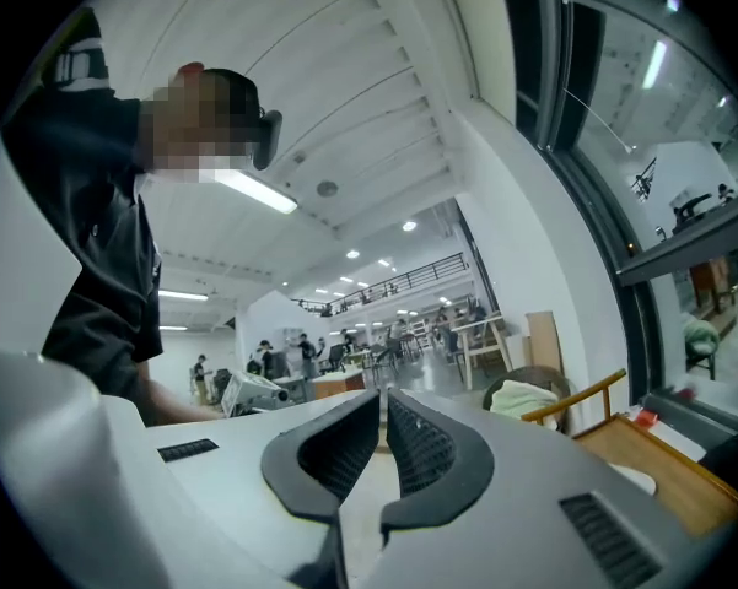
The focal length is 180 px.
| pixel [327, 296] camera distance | 14.9 ft |
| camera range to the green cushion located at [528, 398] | 2.3 ft |
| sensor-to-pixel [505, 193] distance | 3.1 ft |
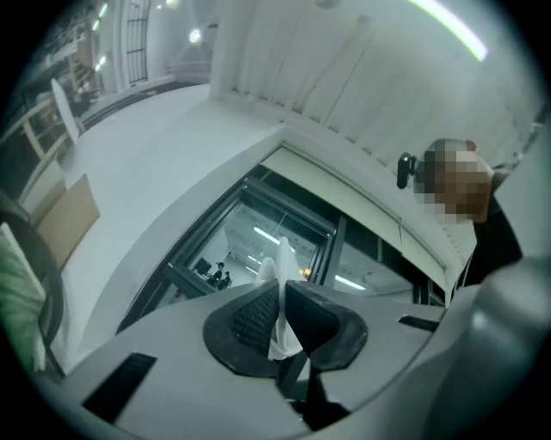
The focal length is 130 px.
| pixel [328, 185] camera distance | 3.9 ft |
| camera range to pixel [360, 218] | 3.5 ft |
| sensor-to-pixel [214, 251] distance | 2.8 ft |
